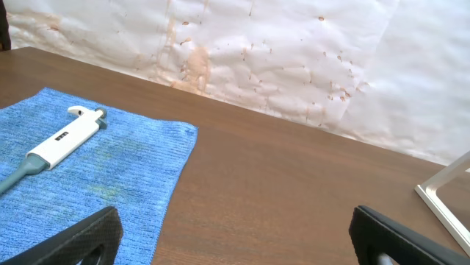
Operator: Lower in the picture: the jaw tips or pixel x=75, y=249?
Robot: Pixel x=75, y=249
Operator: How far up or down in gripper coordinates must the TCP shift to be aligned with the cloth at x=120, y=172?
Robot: Down: 11.7 centimeters
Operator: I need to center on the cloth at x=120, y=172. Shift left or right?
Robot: Left
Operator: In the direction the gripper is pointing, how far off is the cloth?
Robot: 18.4 centimeters
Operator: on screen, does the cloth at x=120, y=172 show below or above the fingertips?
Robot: Above
